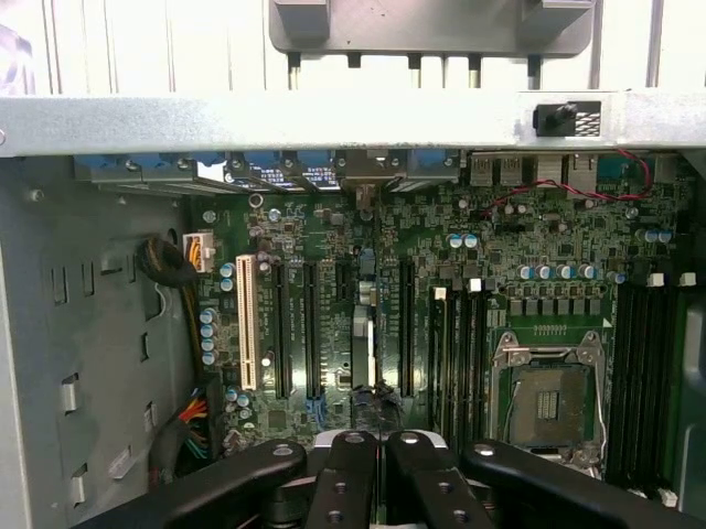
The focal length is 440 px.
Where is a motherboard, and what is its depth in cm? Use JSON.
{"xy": [410, 270], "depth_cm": 27.4}
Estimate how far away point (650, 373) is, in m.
0.287
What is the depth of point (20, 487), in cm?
14.4
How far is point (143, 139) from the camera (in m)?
0.125
